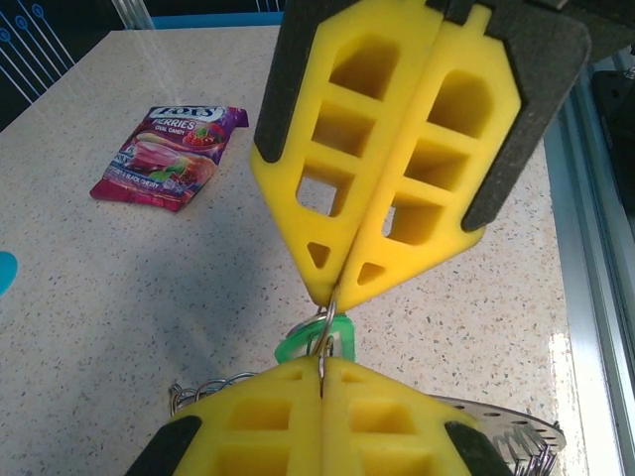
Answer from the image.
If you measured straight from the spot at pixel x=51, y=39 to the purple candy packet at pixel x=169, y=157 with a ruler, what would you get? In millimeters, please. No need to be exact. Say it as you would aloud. Three hundred ninety-one millimetres
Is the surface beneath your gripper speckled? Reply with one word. Yes
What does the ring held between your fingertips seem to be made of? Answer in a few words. Shiny metal
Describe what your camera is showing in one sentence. Yellow gripper fingers pinch a metal ring with a green item attached above a pale speckled surface, with a candy packet lying nearby and some metal items partly hidden behind the lower finger.
